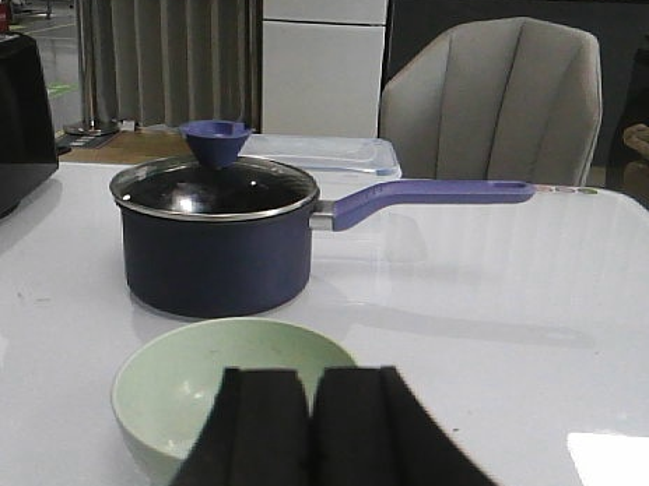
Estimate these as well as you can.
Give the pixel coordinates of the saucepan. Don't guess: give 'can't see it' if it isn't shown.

(218, 238)

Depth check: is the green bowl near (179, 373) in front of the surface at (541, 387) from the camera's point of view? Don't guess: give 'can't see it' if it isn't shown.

yes

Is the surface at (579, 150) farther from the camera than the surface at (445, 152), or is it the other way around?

the surface at (445, 152)

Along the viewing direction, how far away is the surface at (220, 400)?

approx. 10.3 cm

